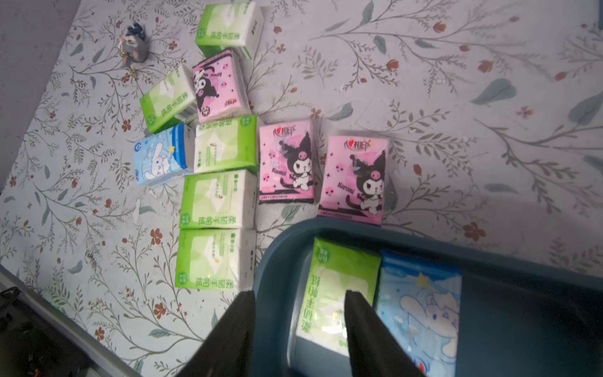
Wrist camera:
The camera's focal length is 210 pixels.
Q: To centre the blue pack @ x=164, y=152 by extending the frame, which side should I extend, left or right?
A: left
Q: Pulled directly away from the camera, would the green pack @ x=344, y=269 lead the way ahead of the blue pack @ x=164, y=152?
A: no
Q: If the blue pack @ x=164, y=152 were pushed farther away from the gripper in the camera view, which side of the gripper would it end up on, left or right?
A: left
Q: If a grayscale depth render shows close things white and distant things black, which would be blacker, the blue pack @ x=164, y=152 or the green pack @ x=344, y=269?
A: the blue pack
